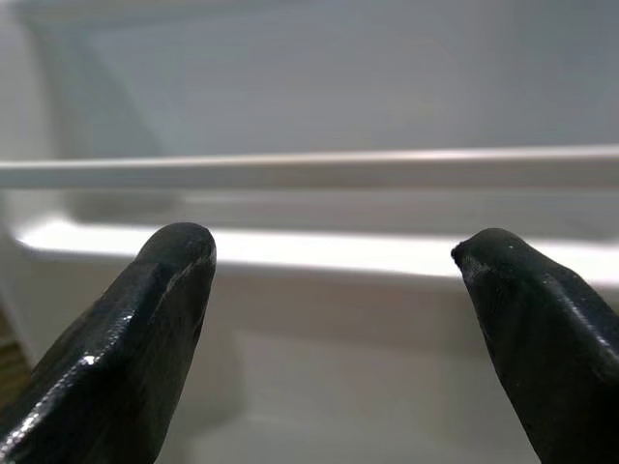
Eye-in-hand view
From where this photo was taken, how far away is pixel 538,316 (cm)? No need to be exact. 7
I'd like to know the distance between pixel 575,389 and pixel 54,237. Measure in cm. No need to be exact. 25
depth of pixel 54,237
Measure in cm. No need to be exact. 22
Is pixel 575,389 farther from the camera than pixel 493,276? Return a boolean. False
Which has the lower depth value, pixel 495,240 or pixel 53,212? pixel 495,240
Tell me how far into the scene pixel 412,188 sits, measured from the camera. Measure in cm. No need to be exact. 15
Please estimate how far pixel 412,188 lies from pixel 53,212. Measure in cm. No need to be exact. 22
